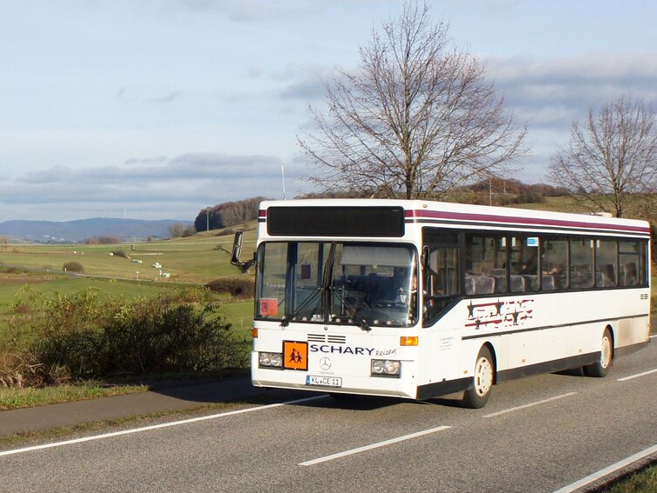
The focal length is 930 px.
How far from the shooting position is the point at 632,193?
1271 inches

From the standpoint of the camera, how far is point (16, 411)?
12309 mm

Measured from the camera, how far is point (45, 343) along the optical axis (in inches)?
638

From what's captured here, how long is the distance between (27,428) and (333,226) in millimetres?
4406

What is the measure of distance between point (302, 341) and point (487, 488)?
393cm

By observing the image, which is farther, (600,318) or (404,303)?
(600,318)

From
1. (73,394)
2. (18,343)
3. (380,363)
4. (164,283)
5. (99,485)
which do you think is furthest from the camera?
(164,283)

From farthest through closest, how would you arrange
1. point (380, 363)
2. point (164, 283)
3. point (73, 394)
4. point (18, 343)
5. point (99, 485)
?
point (164, 283)
point (18, 343)
point (73, 394)
point (380, 363)
point (99, 485)

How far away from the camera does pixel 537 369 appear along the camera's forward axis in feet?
47.9

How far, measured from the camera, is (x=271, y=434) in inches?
431

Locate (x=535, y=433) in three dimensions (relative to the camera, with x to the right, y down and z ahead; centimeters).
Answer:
(250, 225, 1120)

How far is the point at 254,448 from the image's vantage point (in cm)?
1009

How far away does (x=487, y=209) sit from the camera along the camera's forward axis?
13467mm

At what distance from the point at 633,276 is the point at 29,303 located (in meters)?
11.8

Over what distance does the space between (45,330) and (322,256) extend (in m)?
6.81

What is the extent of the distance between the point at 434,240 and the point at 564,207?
75.3 ft

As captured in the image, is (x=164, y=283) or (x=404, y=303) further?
(x=164, y=283)

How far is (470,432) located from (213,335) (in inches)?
297

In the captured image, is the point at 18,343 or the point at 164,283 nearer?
the point at 18,343

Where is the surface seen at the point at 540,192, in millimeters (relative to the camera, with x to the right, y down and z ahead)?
(6667, -1695, 29044)

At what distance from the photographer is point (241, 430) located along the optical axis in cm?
1114

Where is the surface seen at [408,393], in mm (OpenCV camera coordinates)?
(975, 1776, 11282)

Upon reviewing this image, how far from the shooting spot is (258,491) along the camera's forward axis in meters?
8.12
